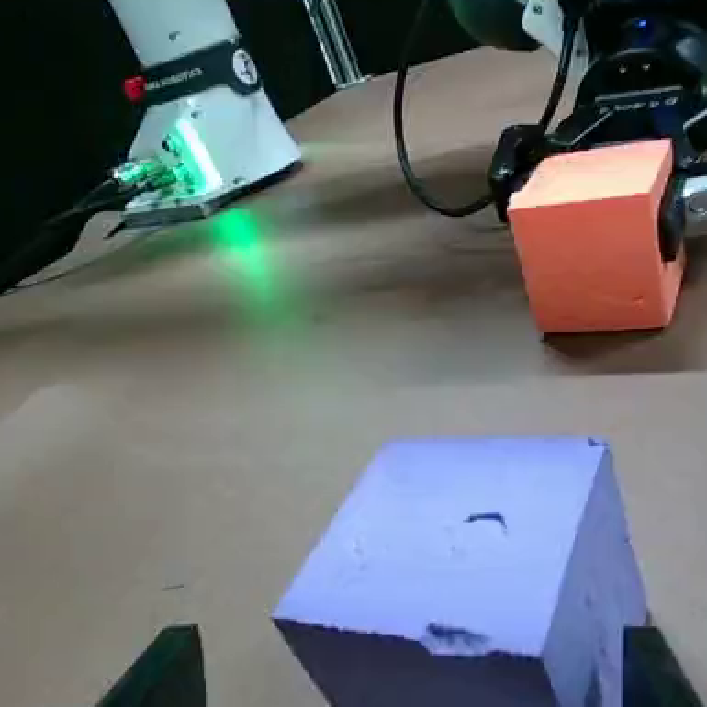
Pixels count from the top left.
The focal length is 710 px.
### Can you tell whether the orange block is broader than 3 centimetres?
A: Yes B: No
A

